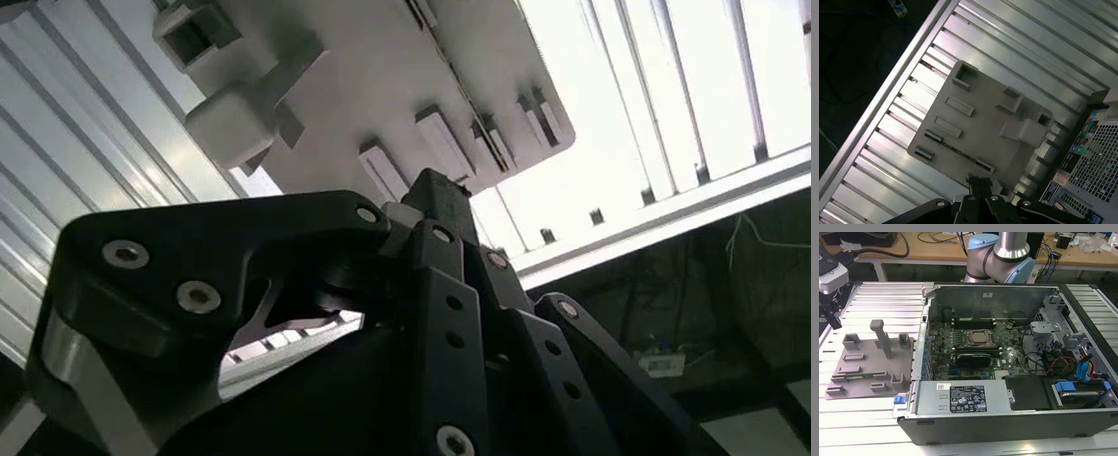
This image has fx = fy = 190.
Depth estimate for the grey tray at (977, 116), please. Round it. -> 14 inches
Depth estimate for the point at (1022, 202), please. Round it. -> 4 inches
Depth estimate for the point at (1016, 16), please. Round it. -> 15 inches
Depth estimate for the point at (938, 95), please. Round it. -> 14 inches
Depth estimate for the point at (911, 125), please. Round it. -> 14 inches
